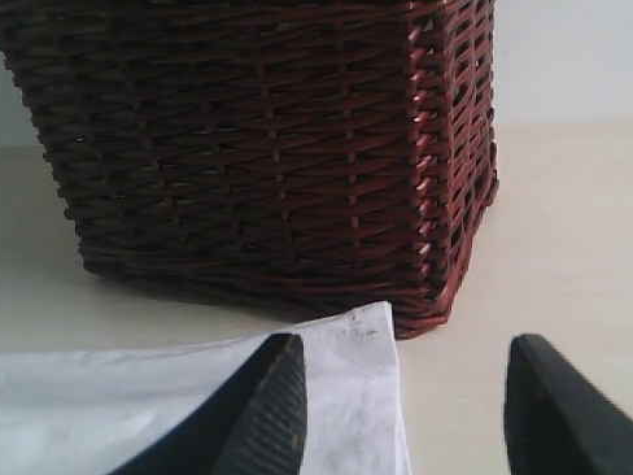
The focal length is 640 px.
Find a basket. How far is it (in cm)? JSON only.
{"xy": [257, 91], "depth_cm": 35.2}
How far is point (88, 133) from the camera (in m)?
0.408
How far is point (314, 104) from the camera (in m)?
0.348
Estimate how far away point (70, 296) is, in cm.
46.3
